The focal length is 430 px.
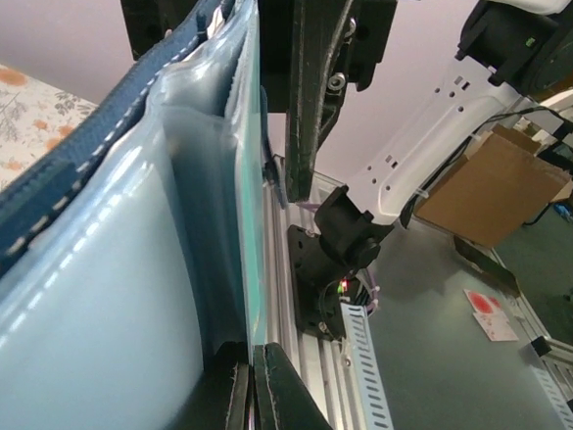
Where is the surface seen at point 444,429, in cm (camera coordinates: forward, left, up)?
(53.9, -19.2, -26.4)

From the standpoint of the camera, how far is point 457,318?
0.744 m

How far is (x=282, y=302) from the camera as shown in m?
0.555

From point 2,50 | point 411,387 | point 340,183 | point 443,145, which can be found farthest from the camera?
point 340,183

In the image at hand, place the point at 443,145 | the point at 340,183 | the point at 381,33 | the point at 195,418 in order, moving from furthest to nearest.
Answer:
the point at 340,183
the point at 443,145
the point at 381,33
the point at 195,418

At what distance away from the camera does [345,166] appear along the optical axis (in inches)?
34.72

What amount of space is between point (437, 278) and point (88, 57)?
735 millimetres

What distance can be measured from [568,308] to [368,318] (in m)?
3.055

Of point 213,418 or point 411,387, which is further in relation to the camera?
point 411,387

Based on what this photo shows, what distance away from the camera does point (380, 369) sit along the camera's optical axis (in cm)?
55.8

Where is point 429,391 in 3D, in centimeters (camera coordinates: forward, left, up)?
(57.5, -18.6, -23.1)

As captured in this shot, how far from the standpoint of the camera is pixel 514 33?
1.351 feet

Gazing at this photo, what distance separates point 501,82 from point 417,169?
0.114 m

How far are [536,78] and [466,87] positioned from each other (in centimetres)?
6.0

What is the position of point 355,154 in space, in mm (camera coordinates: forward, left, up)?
(866, -135, 121)

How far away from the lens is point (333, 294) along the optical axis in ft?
1.974

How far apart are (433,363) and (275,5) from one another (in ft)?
1.949

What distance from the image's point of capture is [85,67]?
0.700 metres

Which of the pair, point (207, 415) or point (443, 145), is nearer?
point (207, 415)

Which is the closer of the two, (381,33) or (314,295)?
(381,33)

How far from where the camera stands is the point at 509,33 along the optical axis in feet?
1.361

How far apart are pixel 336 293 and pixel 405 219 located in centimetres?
34.1

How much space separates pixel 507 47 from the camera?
417mm
